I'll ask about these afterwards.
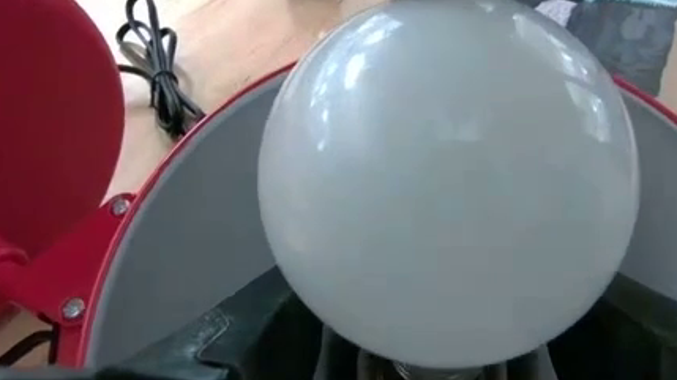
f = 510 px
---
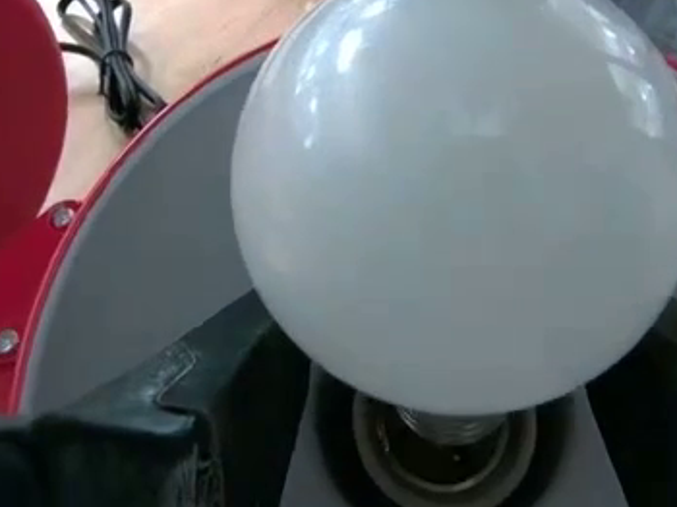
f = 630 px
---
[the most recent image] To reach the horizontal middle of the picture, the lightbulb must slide left.
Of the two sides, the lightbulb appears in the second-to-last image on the right.
